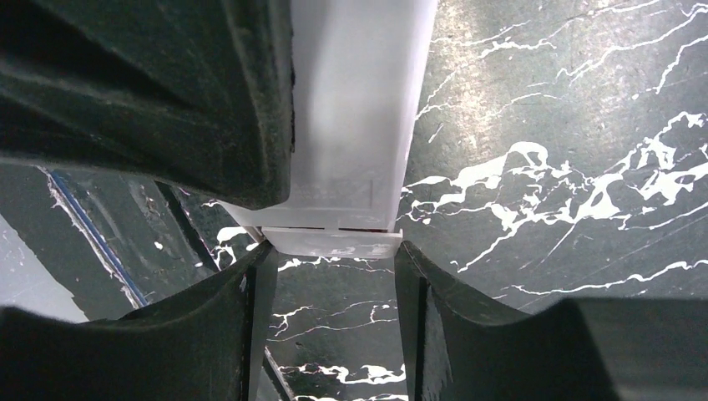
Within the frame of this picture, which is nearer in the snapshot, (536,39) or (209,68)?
(209,68)

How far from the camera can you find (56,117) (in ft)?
0.172

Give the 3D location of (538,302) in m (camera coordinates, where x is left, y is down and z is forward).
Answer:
(-0.122, 0.065, 0.238)

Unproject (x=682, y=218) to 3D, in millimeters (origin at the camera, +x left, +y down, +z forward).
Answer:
(-185, 8, 202)

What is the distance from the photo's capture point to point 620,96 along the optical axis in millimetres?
175

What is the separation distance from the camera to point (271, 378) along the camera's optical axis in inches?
11.94

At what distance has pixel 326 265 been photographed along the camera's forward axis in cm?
24.0

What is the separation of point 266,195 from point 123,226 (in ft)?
0.710

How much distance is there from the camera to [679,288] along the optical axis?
0.223m

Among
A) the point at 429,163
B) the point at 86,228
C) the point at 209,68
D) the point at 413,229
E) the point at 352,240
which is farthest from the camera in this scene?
the point at 86,228

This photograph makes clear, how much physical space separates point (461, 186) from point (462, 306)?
136mm

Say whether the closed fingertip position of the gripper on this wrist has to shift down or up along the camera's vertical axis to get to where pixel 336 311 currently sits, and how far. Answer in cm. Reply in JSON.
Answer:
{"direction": "down", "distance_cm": 5.9}

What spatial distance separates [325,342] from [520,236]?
16.0cm

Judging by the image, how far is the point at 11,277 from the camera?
0.894ft

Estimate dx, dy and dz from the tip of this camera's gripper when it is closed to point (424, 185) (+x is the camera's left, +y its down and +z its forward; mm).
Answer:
(-48, -29, 58)

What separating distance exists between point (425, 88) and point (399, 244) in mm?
89

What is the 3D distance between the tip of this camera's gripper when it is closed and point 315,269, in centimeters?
9.9

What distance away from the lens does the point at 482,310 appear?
7.4 cm

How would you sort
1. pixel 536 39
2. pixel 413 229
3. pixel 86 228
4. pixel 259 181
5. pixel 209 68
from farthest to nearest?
1. pixel 86 228
2. pixel 413 229
3. pixel 536 39
4. pixel 259 181
5. pixel 209 68

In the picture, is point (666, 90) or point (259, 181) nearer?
point (259, 181)

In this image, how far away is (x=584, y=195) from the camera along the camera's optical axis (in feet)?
0.659

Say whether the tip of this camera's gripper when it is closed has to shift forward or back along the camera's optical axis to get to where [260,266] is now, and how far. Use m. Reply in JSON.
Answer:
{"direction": "back", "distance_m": 0.037}

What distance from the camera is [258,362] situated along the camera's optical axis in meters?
0.112

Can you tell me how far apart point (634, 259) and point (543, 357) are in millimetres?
231

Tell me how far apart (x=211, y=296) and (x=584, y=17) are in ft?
0.620

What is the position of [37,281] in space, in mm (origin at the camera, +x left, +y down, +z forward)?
(241, 59, 272)

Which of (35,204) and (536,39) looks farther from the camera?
(35,204)
